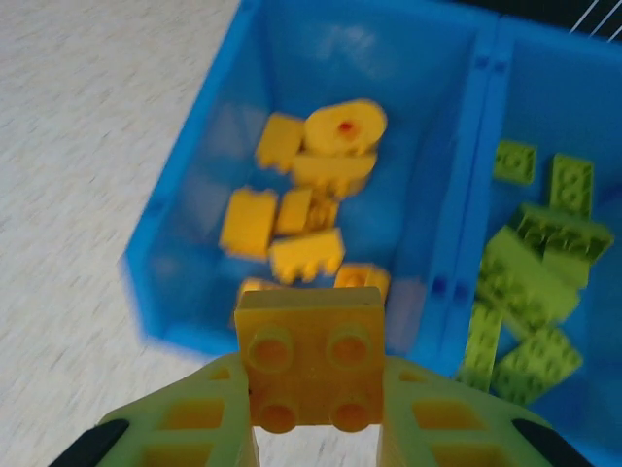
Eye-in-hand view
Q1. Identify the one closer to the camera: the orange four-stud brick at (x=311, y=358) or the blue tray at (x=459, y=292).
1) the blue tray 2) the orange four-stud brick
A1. 2

